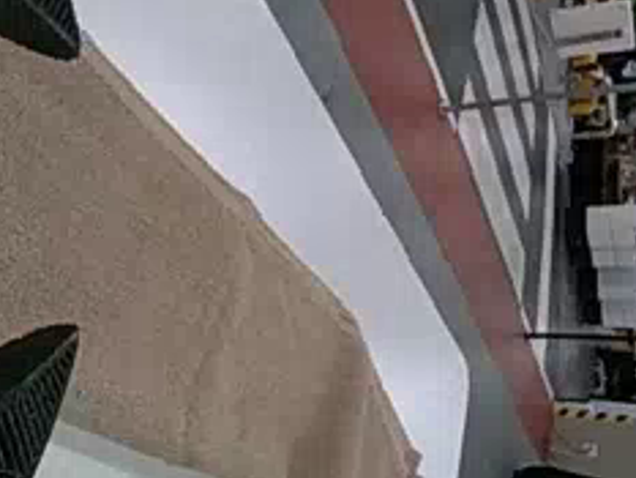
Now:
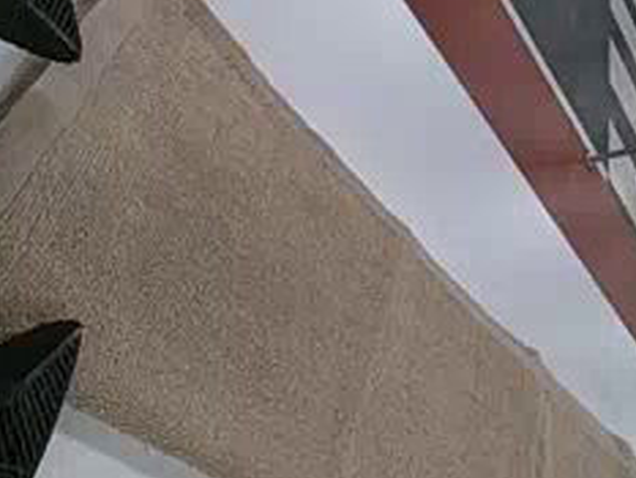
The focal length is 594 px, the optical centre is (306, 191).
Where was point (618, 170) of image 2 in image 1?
[466, 122]
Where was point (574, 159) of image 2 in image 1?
[428, 107]
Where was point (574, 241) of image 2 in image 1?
[415, 184]
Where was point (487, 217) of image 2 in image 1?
[227, 68]
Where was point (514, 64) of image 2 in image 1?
[384, 2]
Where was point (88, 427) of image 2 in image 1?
out of view
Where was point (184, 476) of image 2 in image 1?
out of view
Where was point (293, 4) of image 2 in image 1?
out of view
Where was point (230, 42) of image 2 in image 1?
out of view
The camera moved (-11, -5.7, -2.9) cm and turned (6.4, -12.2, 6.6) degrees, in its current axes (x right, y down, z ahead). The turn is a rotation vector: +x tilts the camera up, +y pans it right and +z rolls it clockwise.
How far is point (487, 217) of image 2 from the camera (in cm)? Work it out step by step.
In image 1: (227, 68)
Lens distortion: small
Corrected for the turn = (227, 68) rotated by (-6.4, 12.2, -6.6) degrees = (345, 139)
Parallax in x = 345 − 487 = -142 px
Pixels from centre = 345 − 306 = 39 px
Depth = (focal length × move right − pixels from centre × move ahead) / parallax = (594 × (-11) − 39 × (-2.9)) / (-142) = (-6534 − (-113.1)) / (-142) = -6420.9 / (-142) = 45.2 cm
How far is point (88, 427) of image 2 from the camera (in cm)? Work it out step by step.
In image 1: out of view, so can't triangulate
Depth ≈ 19.7 cm
